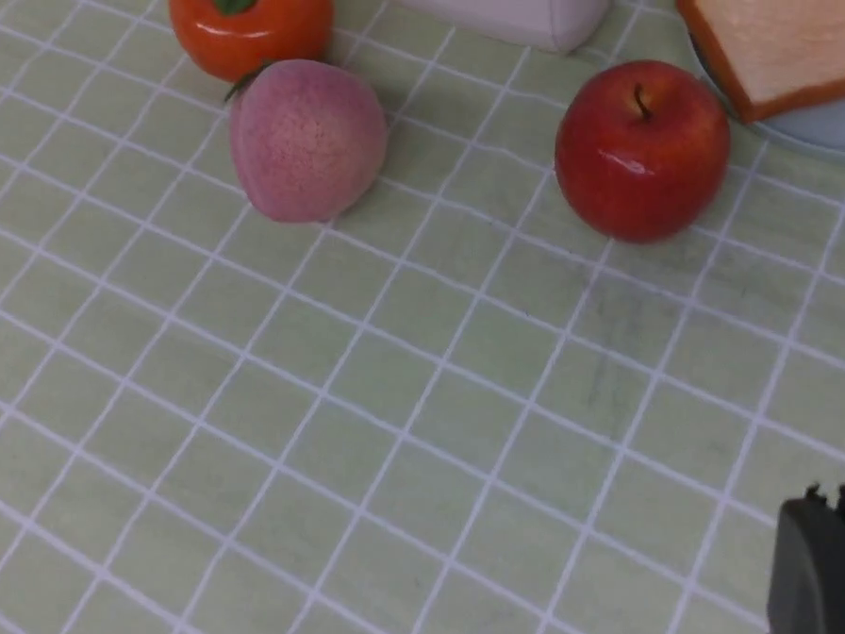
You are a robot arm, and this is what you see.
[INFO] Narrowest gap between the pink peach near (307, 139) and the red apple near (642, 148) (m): 0.090
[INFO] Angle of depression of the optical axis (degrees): 61
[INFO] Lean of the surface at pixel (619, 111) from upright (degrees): 87
